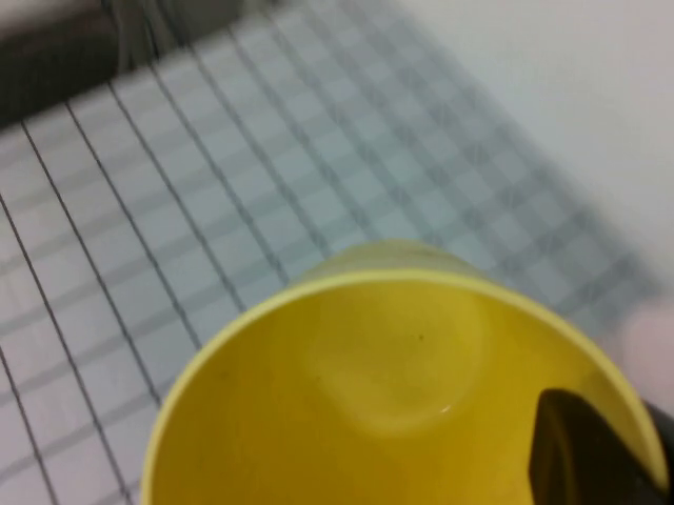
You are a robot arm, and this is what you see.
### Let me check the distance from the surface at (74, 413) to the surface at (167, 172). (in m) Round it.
0.18 metres

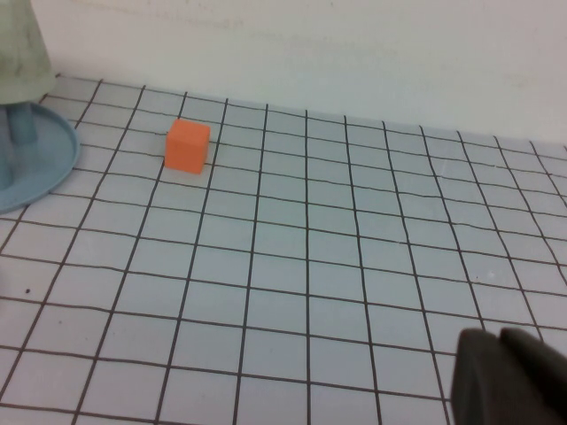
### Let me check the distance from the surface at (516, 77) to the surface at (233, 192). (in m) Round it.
0.35 metres

